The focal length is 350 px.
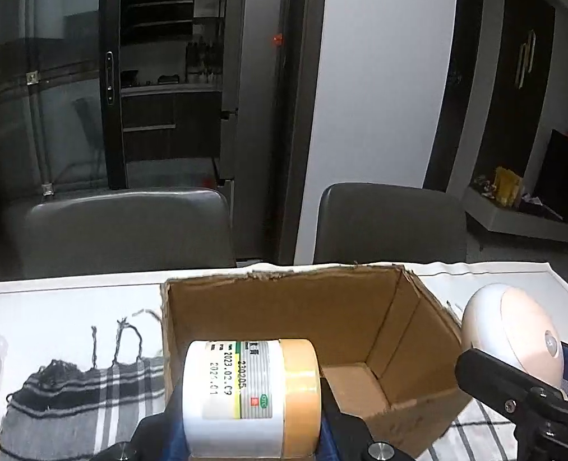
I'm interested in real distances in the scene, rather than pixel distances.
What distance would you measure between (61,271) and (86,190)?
993mm

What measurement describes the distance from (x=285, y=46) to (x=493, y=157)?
209.5cm

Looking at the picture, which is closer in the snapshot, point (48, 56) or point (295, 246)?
point (48, 56)

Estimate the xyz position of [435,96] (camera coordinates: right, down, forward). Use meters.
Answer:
(0.667, -0.617, 1.346)

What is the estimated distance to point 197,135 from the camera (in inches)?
122.38

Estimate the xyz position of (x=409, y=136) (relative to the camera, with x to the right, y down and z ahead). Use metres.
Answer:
(0.553, -0.433, 1.422)

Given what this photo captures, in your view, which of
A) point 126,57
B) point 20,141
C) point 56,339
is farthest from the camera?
point 126,57

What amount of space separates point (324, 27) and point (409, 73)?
400 millimetres

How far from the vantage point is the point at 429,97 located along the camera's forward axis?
1346 millimetres

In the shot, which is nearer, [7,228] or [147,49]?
[7,228]

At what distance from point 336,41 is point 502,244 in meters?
2.207

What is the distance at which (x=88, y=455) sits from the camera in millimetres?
242

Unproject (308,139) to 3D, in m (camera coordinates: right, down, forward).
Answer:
(0.101, -0.363, 1.340)

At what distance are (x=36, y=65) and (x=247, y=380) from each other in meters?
1.499

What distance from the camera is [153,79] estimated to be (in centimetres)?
302.2

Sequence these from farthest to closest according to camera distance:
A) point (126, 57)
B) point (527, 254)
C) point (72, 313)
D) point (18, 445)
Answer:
point (126, 57), point (527, 254), point (72, 313), point (18, 445)

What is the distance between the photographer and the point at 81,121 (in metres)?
1.176

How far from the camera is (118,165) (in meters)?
1.291

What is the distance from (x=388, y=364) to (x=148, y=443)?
13.20 inches

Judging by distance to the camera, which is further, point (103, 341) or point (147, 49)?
point (147, 49)

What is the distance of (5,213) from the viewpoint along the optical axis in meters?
1.239

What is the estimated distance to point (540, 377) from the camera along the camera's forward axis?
0.348 feet

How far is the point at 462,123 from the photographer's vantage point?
8.526ft
